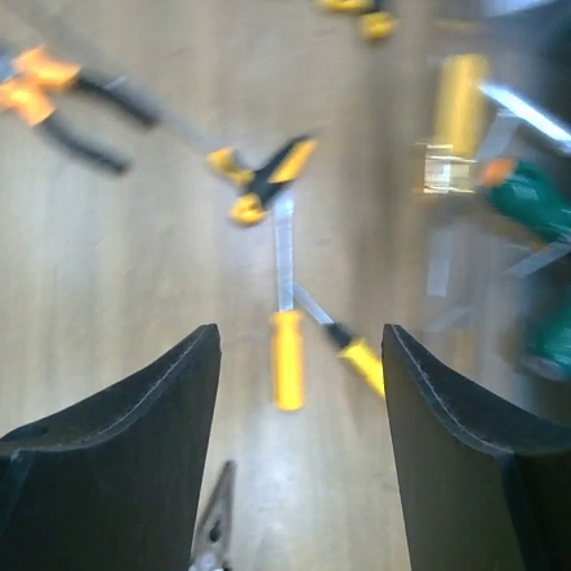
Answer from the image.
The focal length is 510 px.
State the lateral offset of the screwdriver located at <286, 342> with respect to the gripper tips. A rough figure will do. 16 millimetres left.
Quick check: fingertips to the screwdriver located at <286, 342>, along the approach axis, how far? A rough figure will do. 107 millimetres.
